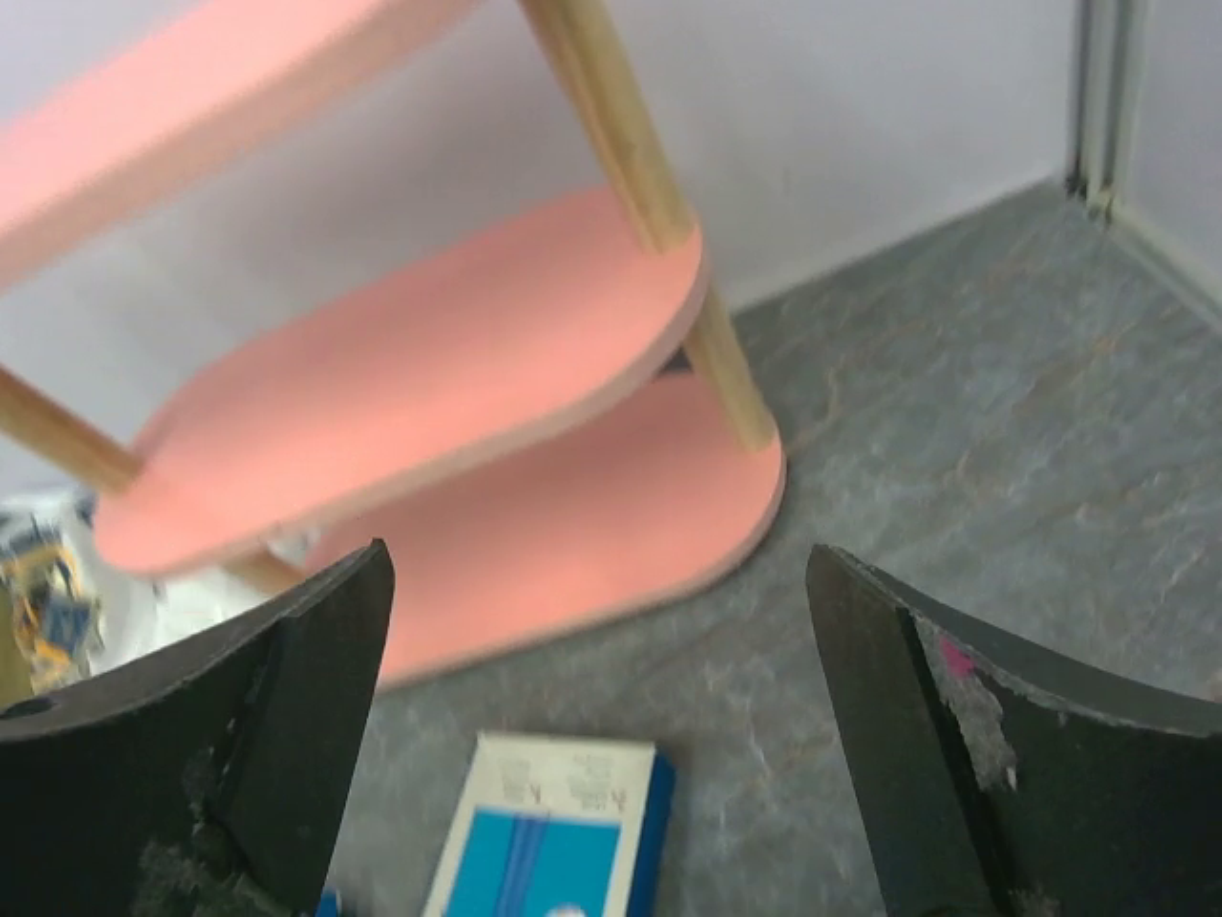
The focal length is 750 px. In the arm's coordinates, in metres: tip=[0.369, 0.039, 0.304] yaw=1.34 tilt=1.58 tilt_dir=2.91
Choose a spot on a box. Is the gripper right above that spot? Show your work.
Box: pixel (558, 830)
Where the gripper would land: (853, 871)
Offset right in the image: about -0.138 m
Offset up in the image: about 0.025 m
Image right, in the arm's axes = (cos(yaw), sin(yaw)) = (cos(1.34), sin(1.34)) = (0.229, 0.973)
Image up, in the arm's axes = (-sin(yaw), cos(yaw)) = (-0.973, 0.229)
Move = offset right * image right + offset up * image up = -0.138 * (0.229, 0.973) + 0.025 * (-0.973, 0.229) = (-0.056, -0.129) m
Goal = tip + move = (0.369, 0.039) + (-0.056, -0.129) = (0.313, -0.090) m
Length of the move = sqrt((-0.056)^2 + (-0.129)^2) = 0.141 m
Lined up (within 0.02 m)? 0.141 >= 0.02, so no
